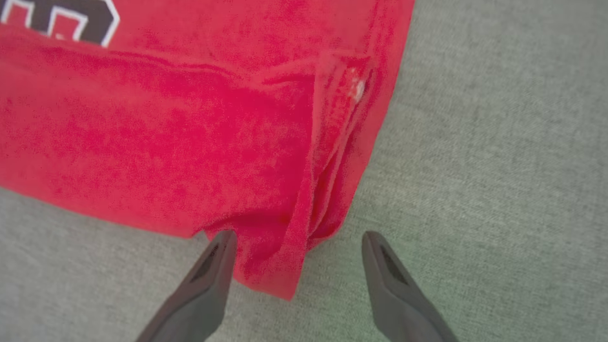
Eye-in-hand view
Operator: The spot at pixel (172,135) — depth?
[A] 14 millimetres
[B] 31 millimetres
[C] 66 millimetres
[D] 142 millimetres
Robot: [D] 142 millimetres
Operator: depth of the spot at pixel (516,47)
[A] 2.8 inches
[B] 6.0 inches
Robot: [B] 6.0 inches
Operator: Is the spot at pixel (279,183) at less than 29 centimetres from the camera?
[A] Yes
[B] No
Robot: [A] Yes
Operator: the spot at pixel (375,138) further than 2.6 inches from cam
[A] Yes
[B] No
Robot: [A] Yes
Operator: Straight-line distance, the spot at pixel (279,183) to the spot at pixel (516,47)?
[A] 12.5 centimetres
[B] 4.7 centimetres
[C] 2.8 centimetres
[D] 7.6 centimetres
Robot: [A] 12.5 centimetres
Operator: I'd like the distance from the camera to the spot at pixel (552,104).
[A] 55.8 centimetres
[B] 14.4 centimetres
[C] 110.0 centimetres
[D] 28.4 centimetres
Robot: [B] 14.4 centimetres
